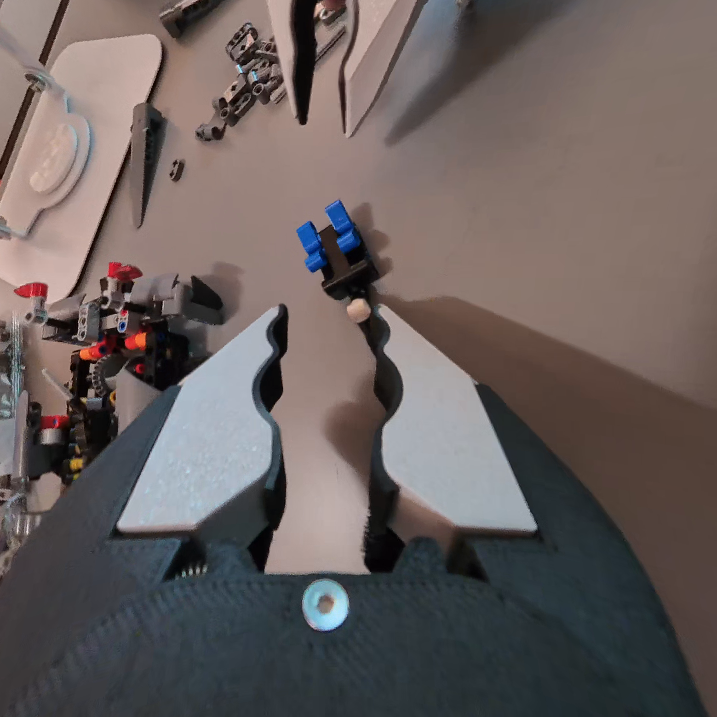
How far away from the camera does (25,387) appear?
0.890ft

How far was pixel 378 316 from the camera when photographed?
124 mm

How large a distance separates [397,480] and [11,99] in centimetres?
56.1

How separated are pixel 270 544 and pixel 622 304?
0.583 ft

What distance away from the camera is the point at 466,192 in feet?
0.544

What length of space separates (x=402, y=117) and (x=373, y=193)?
41mm

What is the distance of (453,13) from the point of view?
0.180 m

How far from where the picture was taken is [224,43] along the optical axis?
240mm

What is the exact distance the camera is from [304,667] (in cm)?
4.4

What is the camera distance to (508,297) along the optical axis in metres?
0.154

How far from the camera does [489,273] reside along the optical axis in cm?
15.8

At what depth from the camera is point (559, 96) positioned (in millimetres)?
157

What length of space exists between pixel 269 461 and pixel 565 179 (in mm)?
156

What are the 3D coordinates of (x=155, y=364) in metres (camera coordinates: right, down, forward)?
(-0.107, 0.003, 0.185)

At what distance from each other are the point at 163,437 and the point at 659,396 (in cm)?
15.2

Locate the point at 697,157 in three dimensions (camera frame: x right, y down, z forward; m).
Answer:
(0.117, -0.070, 0.138)

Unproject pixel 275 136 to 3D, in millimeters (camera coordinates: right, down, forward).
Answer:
(-50, -132, 211)

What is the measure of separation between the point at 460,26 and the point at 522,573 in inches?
8.91
